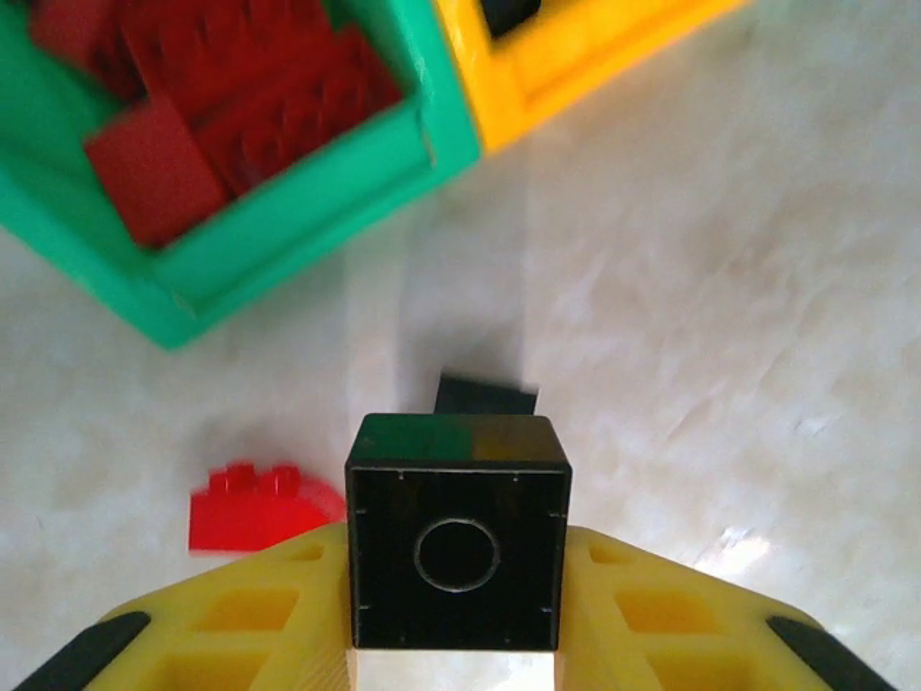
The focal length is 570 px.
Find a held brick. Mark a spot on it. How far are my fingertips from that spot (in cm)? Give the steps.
Where the fingertips would meet: pixel (455, 556), depth ≈ 9.4 cm
Held brick: pixel (456, 553), depth ≈ 8.2 cm
Ahead = object depth − fingertip depth = 8.2 − 9.4 = -1.2 cm
Right of the fingertips ≈ 0.0 cm
Down from the fingertips ≈ -0.5 cm
Total distance = √(ahead² + right² + down²) = √((-1.2)² + 0.0² + (-0.5)²) = 1.3 cm
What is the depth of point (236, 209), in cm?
16.4
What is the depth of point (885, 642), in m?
0.21
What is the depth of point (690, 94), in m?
0.22
